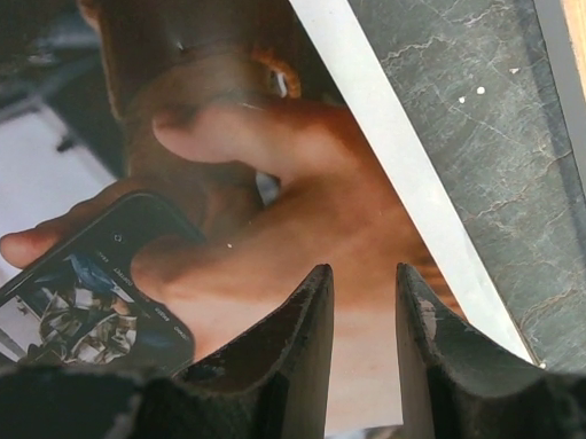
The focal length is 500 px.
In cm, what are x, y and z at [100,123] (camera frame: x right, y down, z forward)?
(-6.3, -3.2, 17.6)

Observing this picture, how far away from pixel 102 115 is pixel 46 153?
0.080 ft

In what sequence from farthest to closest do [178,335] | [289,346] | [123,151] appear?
1. [178,335]
2. [123,151]
3. [289,346]

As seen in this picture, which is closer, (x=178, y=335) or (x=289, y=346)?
(x=289, y=346)

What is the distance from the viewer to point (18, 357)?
0.701 ft

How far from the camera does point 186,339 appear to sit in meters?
0.21

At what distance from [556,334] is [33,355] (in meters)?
0.22

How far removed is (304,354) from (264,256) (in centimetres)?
11.0

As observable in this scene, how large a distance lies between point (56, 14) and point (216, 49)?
4.8 cm

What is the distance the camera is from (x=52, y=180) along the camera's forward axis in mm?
185

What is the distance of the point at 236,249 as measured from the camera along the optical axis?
19.2 centimetres

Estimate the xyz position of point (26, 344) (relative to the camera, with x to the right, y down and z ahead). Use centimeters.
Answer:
(-10.3, 4.9, 21.1)

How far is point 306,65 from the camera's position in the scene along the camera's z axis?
0.17 metres

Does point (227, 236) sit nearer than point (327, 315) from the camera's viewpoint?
No

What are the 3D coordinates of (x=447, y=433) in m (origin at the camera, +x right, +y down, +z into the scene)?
(0.018, 0.025, 0.056)

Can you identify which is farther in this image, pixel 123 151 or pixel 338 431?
pixel 338 431

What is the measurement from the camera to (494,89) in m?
0.17

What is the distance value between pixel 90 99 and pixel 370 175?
0.10 meters

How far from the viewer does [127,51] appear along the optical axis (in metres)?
0.17

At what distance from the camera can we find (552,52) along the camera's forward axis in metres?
0.16

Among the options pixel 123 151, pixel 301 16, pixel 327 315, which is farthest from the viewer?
pixel 123 151

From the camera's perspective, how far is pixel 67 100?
174 mm

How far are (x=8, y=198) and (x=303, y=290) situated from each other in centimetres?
12.4
